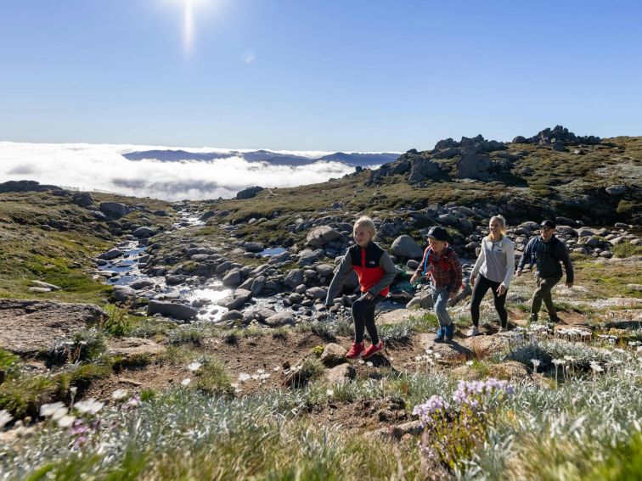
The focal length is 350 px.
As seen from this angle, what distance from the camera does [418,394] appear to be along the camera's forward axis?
457cm

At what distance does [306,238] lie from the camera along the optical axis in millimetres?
35438

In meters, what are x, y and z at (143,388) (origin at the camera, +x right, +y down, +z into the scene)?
(-2.75, 2.28, 5.48)

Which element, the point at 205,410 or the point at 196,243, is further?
the point at 196,243

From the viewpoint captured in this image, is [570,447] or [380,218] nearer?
[570,447]

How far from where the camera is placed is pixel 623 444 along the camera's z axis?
5.38 ft

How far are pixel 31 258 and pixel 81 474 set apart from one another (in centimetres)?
3728

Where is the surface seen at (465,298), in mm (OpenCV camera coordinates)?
(7274, 2901, 17797)

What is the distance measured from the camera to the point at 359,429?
13.3 feet

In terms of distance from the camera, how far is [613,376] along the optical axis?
14.5ft

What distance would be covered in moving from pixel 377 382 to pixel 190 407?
3210mm

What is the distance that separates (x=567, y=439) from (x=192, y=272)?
32050mm

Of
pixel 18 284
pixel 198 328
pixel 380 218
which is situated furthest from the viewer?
pixel 380 218

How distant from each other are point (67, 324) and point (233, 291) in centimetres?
1971

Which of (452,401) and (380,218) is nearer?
(452,401)

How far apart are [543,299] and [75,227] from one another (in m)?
58.3

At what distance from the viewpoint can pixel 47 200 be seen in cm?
6309

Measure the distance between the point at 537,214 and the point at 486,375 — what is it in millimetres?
42633

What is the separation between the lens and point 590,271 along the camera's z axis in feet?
67.1

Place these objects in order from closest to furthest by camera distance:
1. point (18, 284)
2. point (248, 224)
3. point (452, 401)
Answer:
point (452, 401)
point (18, 284)
point (248, 224)

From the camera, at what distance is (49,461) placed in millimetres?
1878

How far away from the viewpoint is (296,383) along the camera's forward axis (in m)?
6.19

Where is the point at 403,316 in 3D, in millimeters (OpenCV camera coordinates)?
(2984, 2754, 12766)
